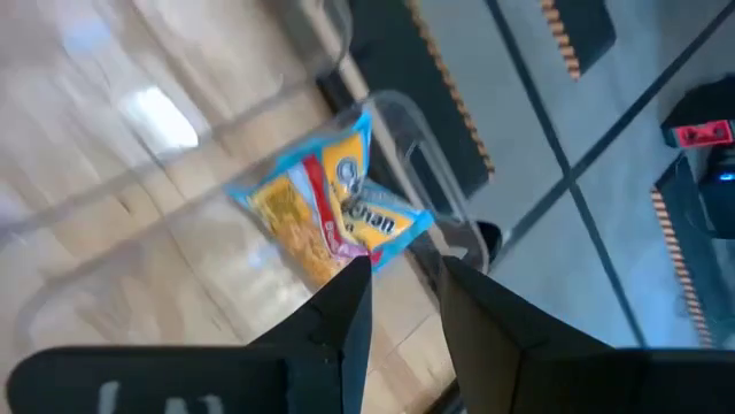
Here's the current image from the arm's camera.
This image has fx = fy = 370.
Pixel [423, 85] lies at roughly 1.26 m from the camera.
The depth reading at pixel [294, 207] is 0.28 m.
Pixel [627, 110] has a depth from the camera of 2.02 m.
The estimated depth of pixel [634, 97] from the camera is 2.04 m.
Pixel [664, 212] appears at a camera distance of 2.14 m.
